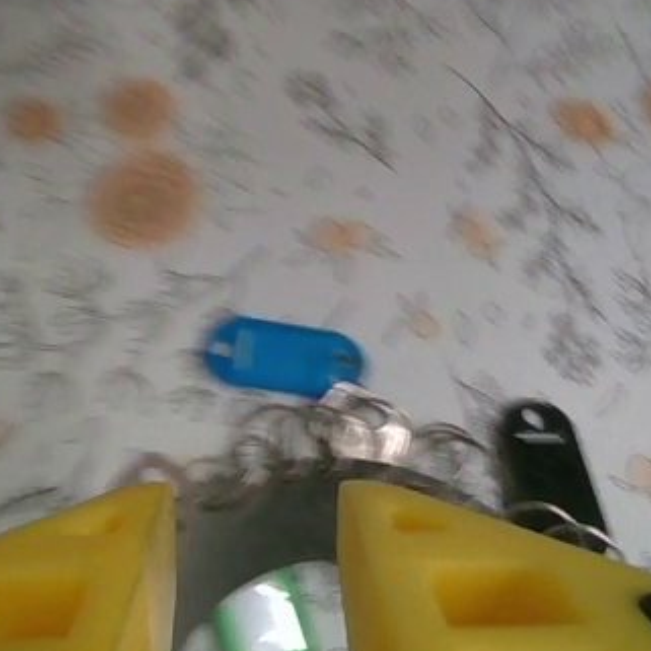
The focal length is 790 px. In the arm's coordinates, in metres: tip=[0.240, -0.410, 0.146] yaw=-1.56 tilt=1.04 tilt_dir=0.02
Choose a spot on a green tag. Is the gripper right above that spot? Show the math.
Green tag: at (260, 633)
Going straight down, the gripper lands at: (264, 642)
Gap right in the image: about -0.001 m
Gap up in the image: about 0.002 m
Image right, in the arm's axes = (cos(yaw), sin(yaw)) = (cos(-1.56), sin(-1.56)) = (0.011, -1.000)
Image up, in the arm's axes = (-sin(yaw), cos(yaw)) = (1.000, 0.011)
Move = gap right * image right + gap up * image up = -0.001 * (0.011, -1.000) + 0.002 * (1.000, 0.011) = (0.002, 0.001) m
Goal = tip + move = (0.240, -0.410) + (0.002, 0.001) = (0.242, -0.409) m
Length of the move = sqrt(0.002^2 + 0.001^2) = 0.002 m
Lined up (within 0.02 m)? 0.002 < 0.02, so yes
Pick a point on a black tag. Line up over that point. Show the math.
Black tag: at (540, 451)
Going straight down, the gripper lands at: (264, 642)
Gap right in the image: about 0.080 m
Gap up in the image: about 0.047 m
Image right, in the arm's axes = (cos(yaw), sin(yaw)) = (cos(-1.56), sin(-1.56)) = (0.011, -1.000)
Image up, in the arm's axes = (-sin(yaw), cos(yaw)) = (1.000, 0.011)
Move = gap right * image right + gap up * image up = 0.080 * (0.011, -1.000) + 0.047 * (1.000, 0.011) = (0.048, -0.079) m
Goal = tip + move = (0.240, -0.410) + (0.048, -0.079) = (0.288, -0.489) m
Length of the move = sqrt(0.048^2 + (-0.079)^2) = 0.092 m
Lined up before moving (within 0.02 m)? 0.092 >= 0.02, so no
